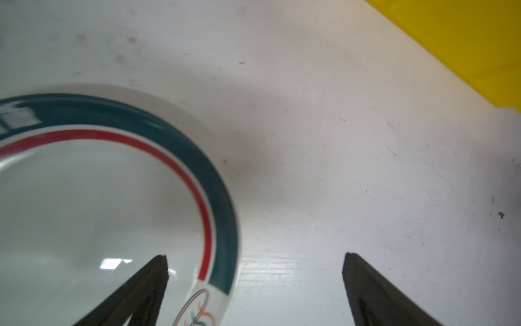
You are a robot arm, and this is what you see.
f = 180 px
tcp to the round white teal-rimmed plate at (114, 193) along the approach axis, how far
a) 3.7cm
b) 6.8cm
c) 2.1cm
a)

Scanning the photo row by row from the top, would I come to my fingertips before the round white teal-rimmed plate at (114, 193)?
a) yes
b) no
b)

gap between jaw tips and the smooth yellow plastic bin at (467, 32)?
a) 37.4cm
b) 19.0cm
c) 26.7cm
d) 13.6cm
c)

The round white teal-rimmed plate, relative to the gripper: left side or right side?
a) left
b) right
a)

